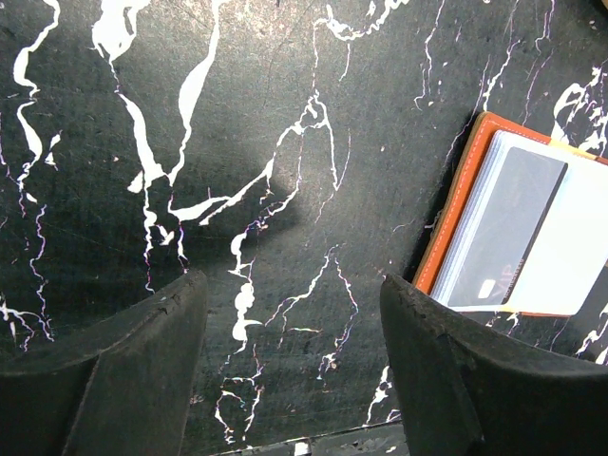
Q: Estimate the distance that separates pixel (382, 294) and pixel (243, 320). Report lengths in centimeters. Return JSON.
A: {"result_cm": 6.7}
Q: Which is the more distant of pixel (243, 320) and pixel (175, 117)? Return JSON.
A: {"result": "pixel (243, 320)"}
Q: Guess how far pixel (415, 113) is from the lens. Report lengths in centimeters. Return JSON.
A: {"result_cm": 17.8}
